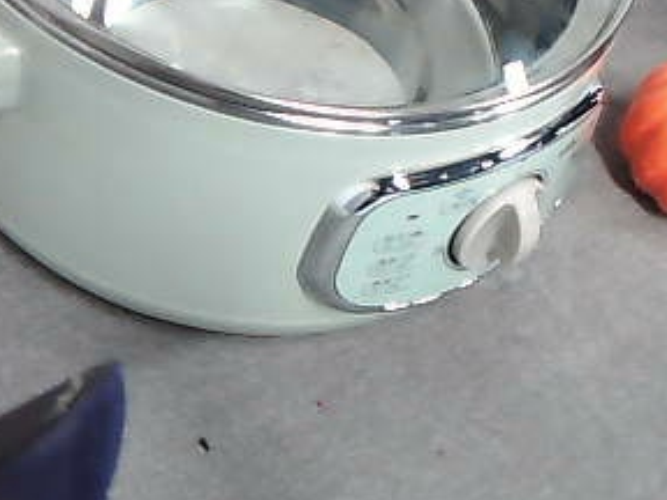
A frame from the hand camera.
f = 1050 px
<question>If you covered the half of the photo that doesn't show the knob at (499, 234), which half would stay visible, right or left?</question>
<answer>Right</answer>
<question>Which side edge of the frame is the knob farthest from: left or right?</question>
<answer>Left</answer>
